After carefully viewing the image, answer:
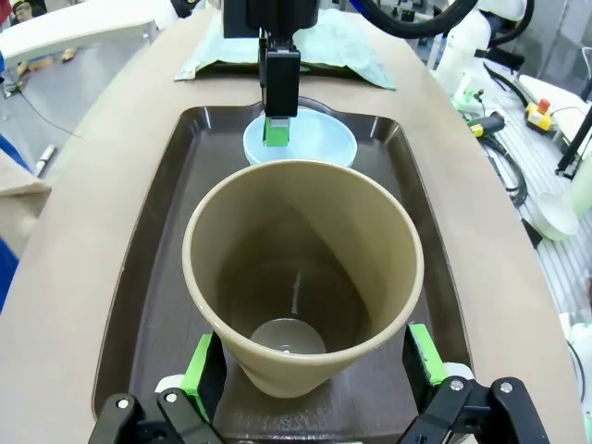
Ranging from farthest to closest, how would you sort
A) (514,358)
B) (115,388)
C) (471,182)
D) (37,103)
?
(37,103) > (471,182) > (514,358) > (115,388)

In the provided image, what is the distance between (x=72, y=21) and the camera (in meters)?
0.886

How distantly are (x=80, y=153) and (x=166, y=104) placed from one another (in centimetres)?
14.9

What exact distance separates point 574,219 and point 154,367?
29.63 inches

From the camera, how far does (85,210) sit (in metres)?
0.323

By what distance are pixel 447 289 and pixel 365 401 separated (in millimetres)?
119

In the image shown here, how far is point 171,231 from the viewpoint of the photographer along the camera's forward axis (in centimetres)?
31.3

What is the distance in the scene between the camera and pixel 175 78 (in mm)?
509

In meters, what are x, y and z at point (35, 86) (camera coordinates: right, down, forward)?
(-2.427, -1.325, 2.253)

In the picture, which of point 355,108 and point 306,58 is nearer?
point 355,108

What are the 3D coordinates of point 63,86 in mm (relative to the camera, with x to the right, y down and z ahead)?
(-1997, -1221, 2216)

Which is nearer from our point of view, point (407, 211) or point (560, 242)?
point (407, 211)

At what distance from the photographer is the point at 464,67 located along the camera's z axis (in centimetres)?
74.2

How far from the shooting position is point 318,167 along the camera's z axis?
0.128 m

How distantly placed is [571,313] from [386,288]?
21.91 inches

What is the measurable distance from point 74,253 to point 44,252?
0.136 feet

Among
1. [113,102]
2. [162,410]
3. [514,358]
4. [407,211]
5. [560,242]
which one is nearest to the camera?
[162,410]

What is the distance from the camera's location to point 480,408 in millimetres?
80

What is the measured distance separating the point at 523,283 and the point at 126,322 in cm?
39.4

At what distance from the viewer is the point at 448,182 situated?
1.294 feet

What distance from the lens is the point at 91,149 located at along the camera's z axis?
38.7cm

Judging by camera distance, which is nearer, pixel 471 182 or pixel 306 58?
pixel 471 182

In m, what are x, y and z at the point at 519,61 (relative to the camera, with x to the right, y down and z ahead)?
(1.573, -1.166, 1.763)
